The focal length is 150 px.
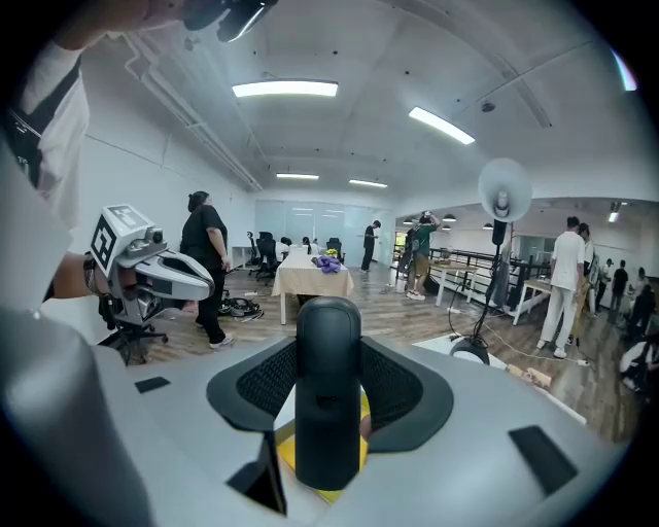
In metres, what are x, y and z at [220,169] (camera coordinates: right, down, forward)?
(-2.724, -2.408, 3.154)

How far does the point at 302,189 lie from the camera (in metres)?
5.303

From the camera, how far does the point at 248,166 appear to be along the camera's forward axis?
414.8cm

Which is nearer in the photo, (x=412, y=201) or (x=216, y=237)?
(x=216, y=237)

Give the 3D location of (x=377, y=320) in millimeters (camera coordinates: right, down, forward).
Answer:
(722, 832, 2141)

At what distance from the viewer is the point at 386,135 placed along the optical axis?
296.4 cm

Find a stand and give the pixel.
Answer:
(504,195)

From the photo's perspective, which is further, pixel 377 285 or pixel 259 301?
pixel 377 285

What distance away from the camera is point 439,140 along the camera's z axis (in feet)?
8.516

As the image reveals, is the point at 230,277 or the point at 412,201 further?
the point at 412,201

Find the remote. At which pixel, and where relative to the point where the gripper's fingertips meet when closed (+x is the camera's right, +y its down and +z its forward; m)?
[327,391], offset (0.007, 0.037, -0.015)

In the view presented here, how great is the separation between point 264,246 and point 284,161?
10.389 feet

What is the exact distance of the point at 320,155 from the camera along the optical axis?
169.79 inches

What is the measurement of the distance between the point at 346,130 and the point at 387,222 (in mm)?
3694

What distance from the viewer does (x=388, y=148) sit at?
3.512 metres

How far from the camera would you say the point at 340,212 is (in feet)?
18.321

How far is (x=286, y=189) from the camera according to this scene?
207.40 inches

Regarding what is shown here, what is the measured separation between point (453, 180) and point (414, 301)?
312.5 cm

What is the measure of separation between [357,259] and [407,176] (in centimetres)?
355.1
